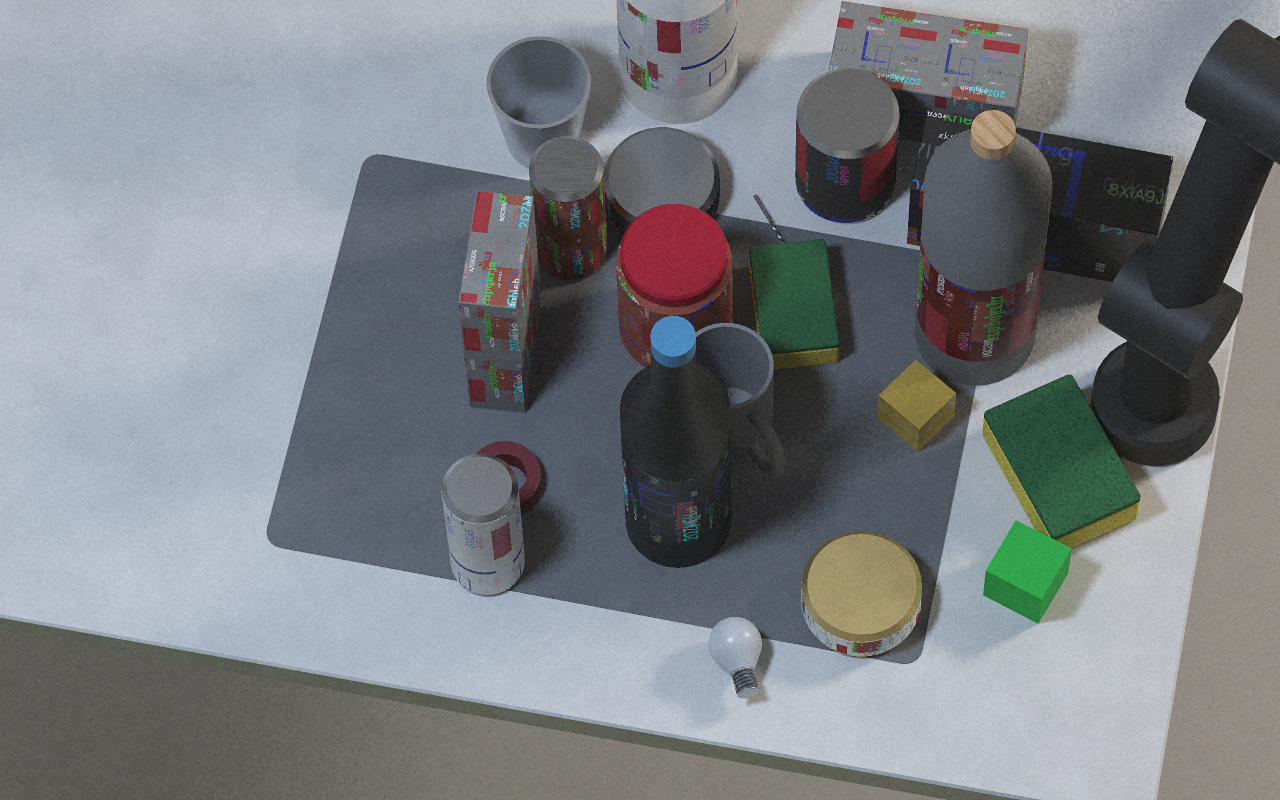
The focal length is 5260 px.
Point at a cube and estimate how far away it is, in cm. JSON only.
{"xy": [1027, 571], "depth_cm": 369.8}
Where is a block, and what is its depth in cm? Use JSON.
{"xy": [916, 405], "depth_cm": 375.9}
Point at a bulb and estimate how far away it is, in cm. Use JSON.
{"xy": [737, 652], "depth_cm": 368.7}
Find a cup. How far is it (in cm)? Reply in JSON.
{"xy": [538, 93], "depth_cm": 389.2}
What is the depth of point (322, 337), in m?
3.834
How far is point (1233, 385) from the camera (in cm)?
476.2
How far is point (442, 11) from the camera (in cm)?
394.9
